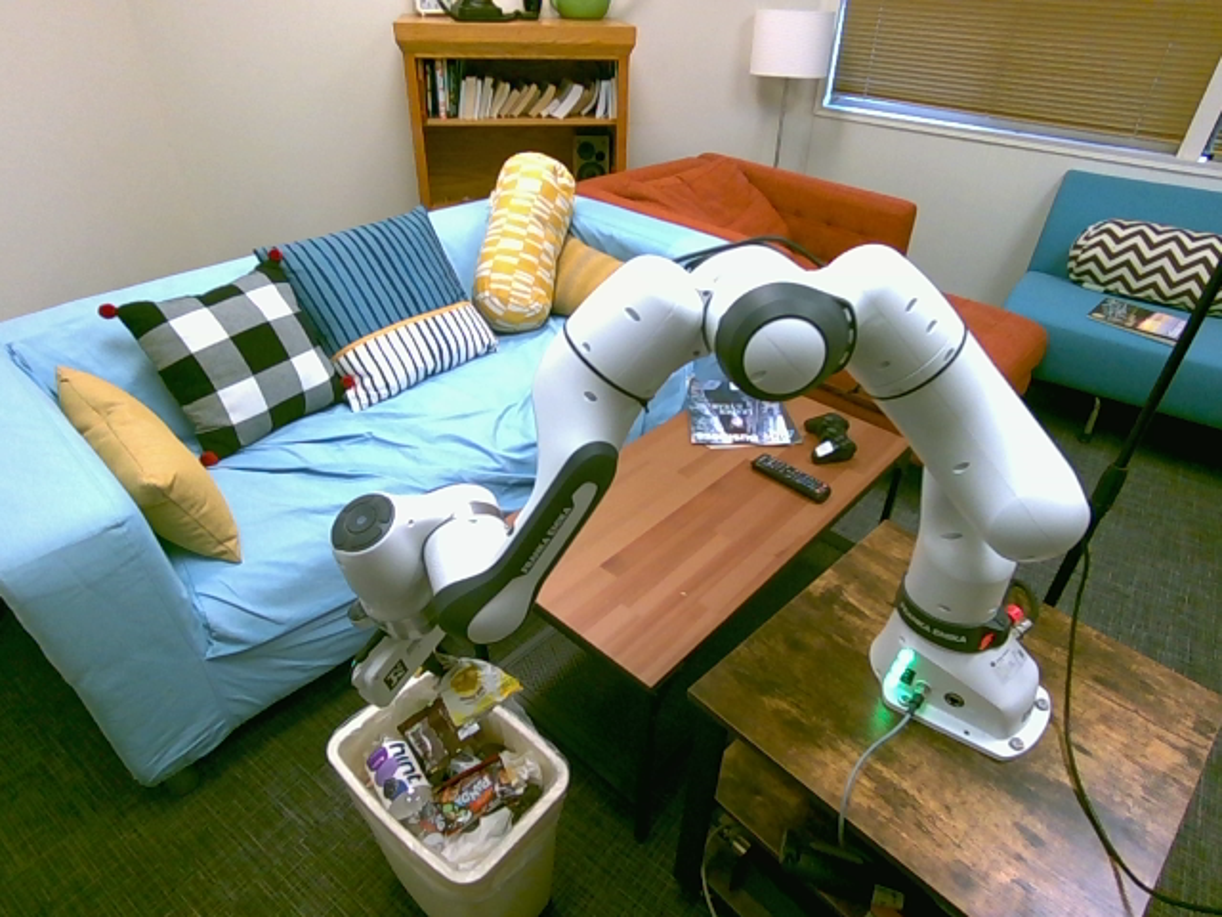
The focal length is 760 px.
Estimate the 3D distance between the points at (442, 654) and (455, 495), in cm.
27.3
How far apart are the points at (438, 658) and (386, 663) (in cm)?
11.9
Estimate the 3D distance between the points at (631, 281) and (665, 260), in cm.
4.0
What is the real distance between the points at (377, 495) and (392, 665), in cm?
22.3
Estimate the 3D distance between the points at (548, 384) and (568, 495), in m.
0.106
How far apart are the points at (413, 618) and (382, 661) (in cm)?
6.9
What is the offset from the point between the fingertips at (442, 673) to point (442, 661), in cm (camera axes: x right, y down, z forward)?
0.8, -2.5, -3.6
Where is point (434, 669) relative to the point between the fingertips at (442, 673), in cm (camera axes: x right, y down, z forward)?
0.1, -1.8, -4.6
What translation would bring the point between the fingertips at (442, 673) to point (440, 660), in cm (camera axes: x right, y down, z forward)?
0.7, -2.9, -4.2
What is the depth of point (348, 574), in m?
0.767
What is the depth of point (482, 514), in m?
0.802
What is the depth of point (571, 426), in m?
0.706
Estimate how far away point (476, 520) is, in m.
0.793
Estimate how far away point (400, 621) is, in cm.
82.9
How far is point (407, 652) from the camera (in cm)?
89.4
